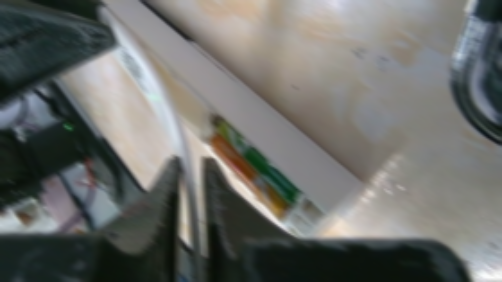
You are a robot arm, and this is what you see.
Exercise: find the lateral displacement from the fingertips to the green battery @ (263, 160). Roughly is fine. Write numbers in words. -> Right by three centimetres.
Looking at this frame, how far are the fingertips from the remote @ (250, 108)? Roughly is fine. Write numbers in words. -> Three centimetres.
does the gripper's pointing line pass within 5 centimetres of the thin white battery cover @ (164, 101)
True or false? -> True.
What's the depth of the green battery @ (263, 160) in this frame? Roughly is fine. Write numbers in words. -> Fourteen centimetres.
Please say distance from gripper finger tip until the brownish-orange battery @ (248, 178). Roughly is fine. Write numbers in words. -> Two centimetres.
